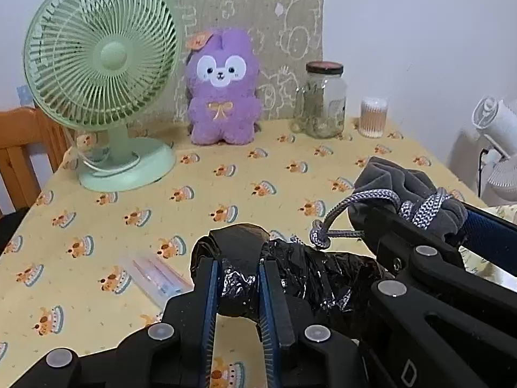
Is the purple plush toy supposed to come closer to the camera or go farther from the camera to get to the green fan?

closer

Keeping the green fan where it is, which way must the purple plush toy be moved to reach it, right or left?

left

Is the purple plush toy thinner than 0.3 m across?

yes

